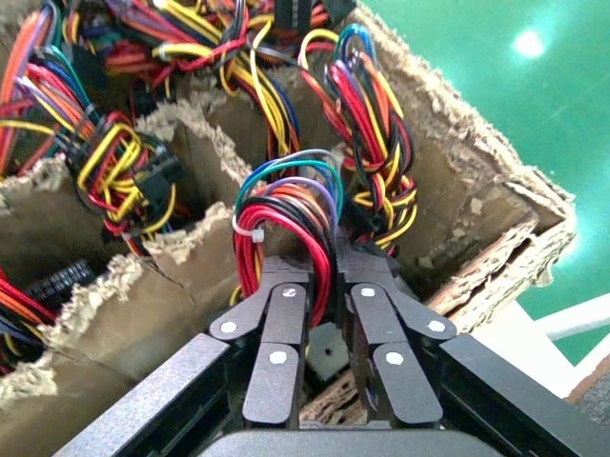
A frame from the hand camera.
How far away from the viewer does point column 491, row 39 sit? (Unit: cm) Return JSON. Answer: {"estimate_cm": 124.7}
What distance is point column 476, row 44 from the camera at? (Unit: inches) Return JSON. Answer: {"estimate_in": 48.6}
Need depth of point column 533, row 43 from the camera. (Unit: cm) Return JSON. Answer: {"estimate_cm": 125.1}
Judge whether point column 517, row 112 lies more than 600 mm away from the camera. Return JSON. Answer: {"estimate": true}
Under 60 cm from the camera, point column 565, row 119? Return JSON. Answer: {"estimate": false}
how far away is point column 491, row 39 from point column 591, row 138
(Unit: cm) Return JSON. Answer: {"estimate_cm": 40.6}
